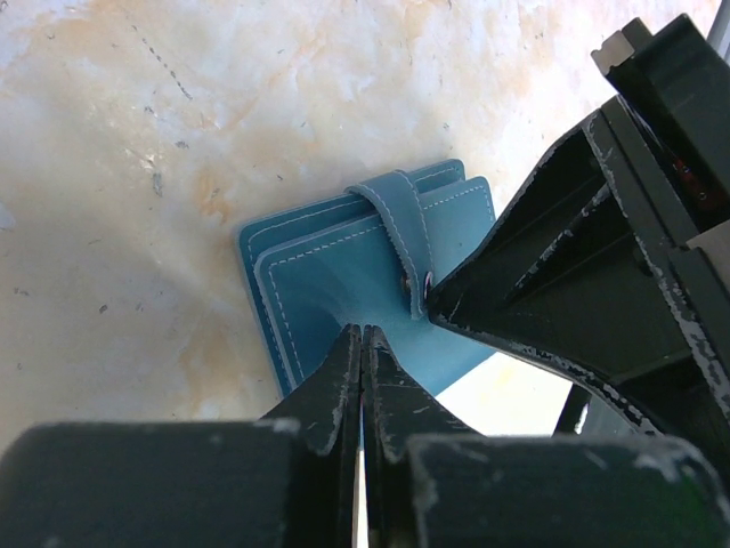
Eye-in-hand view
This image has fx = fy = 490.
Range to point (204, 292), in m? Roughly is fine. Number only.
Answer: 0.14
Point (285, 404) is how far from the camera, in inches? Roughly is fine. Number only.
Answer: 3
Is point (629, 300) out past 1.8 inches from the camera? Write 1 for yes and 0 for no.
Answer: 1
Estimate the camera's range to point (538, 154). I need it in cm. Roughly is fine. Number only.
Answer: 24
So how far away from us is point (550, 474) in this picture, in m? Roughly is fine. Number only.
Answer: 0.03
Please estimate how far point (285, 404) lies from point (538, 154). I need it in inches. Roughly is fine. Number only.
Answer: 8
